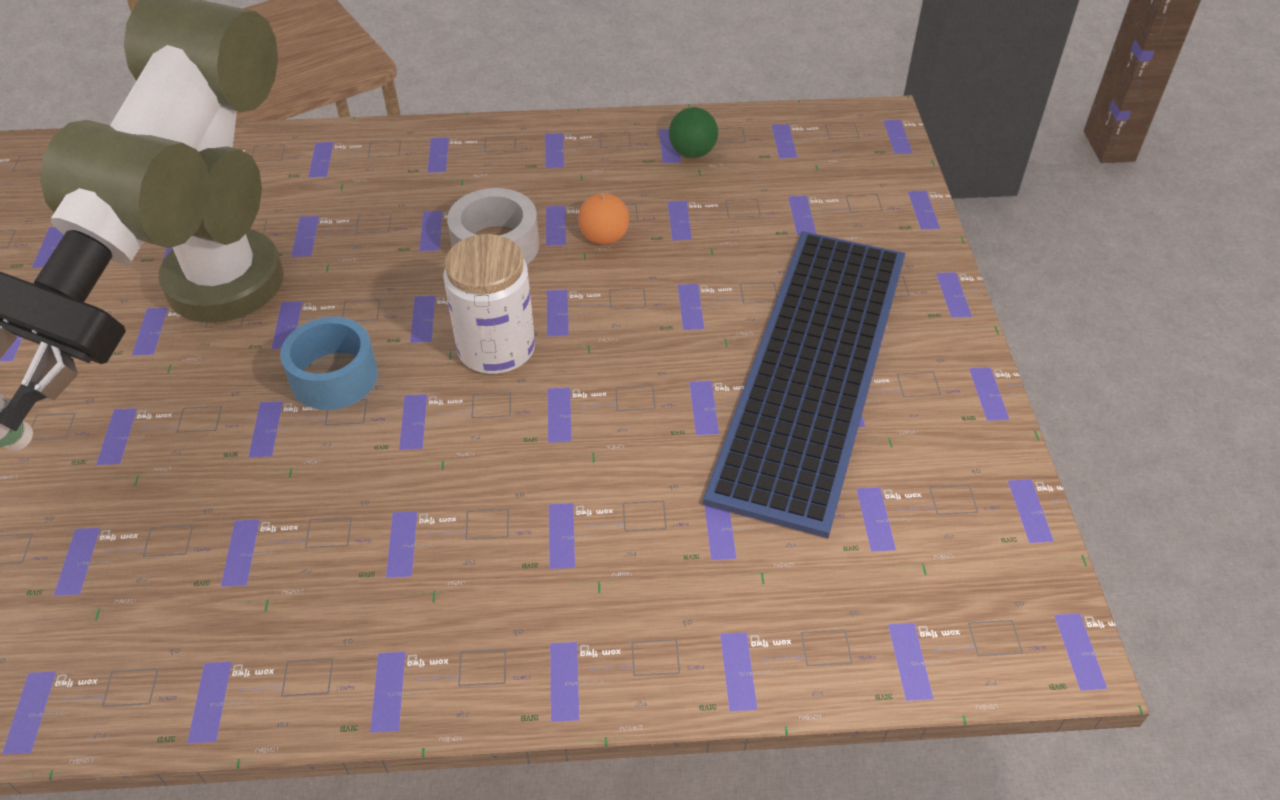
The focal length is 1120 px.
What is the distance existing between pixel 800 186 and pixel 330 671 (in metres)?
0.85

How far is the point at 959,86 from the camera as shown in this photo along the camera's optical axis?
2.52m

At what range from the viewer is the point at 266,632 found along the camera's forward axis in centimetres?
104.2

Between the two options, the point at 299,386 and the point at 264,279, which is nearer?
the point at 299,386

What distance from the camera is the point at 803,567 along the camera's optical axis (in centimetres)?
108.7

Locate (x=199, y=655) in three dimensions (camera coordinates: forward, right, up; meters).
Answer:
(1.026, -0.405, -0.235)

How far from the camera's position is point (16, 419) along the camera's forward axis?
104.2 cm

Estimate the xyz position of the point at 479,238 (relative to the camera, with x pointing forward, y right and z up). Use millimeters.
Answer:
(1198, -172, 173)

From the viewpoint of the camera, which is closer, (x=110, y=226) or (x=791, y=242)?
(x=110, y=226)

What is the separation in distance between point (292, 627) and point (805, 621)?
0.48 metres

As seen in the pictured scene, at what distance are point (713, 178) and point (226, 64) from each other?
621 millimetres

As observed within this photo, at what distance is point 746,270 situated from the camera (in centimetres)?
136.6

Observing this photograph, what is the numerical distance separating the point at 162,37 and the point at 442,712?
747 mm

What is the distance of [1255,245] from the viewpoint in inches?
104.62

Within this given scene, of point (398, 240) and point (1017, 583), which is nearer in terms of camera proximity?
point (1017, 583)

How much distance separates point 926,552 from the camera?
1098 mm

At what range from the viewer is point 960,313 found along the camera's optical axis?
1316mm
